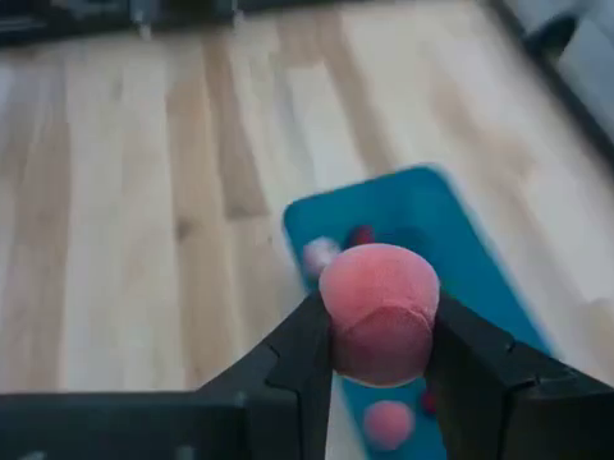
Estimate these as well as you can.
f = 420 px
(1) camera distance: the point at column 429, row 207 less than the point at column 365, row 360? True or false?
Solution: false
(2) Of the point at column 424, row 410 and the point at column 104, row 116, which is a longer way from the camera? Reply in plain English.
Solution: It would be the point at column 104, row 116.
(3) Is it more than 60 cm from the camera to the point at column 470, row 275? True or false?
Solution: false
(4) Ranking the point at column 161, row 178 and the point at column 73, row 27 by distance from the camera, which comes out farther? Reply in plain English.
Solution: Looks like the point at column 73, row 27.
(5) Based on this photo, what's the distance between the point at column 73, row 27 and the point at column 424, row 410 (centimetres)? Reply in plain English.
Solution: About 54.3 cm, straight-line.
